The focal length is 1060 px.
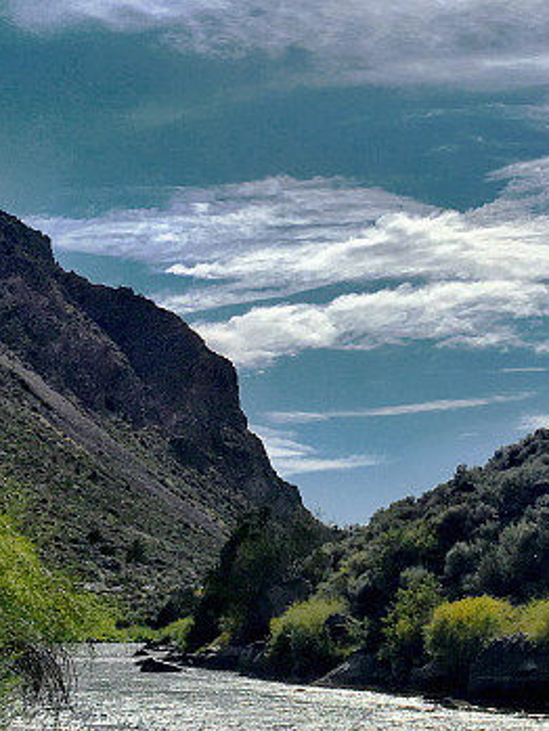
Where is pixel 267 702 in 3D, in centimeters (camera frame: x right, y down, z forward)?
(-12, 1807, 6065)

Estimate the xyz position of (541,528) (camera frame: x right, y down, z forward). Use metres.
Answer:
(18.26, 11.04, 72.24)

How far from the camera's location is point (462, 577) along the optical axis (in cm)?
7679

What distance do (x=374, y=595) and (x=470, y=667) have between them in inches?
766

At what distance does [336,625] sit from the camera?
3178 inches

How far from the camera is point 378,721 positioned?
51027 mm

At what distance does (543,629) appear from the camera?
59.1 m

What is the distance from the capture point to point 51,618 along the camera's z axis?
75.4 feet

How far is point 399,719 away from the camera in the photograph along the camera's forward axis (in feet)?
171

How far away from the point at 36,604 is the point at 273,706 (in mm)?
39408

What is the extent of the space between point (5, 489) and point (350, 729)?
91.9 feet

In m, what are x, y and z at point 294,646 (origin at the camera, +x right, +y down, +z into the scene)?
(1.79, 20.36, 81.34)

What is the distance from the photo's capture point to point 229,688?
232ft

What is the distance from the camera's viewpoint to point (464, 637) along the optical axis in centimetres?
6445

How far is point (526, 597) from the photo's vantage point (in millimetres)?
70732
